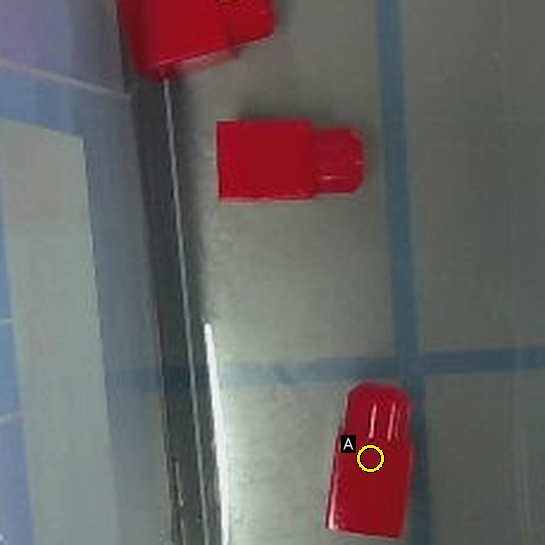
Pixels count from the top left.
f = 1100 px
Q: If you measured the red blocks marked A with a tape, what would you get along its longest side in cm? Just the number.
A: 6.1
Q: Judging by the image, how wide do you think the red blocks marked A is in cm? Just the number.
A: 3.3
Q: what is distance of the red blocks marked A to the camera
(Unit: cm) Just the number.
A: 43.7
